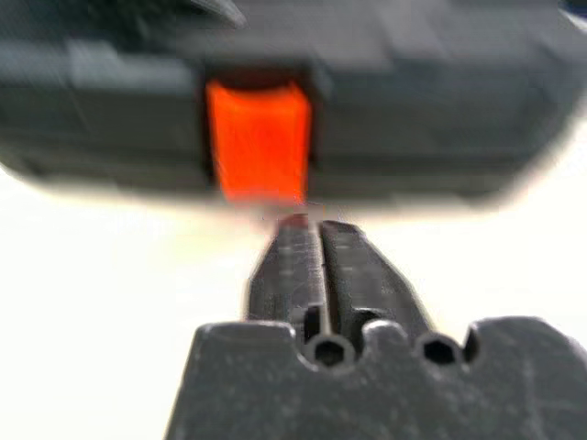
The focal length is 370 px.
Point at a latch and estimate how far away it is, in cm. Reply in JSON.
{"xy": [257, 137], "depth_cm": 10.7}
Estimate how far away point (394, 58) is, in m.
0.105
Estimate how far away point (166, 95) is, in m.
0.102
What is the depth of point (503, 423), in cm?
4.3
